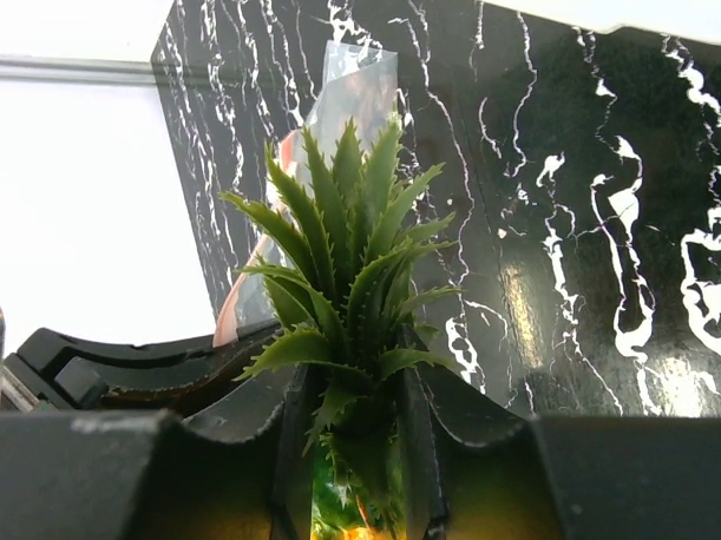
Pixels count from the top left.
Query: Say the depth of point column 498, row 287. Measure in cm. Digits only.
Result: 32
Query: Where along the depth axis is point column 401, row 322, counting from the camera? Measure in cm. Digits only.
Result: 13
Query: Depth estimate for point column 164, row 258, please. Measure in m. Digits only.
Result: 0.80
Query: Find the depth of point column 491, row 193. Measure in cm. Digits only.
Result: 31
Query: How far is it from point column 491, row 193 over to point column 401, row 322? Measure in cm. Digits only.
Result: 20
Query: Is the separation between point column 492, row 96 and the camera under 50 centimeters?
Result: Yes.
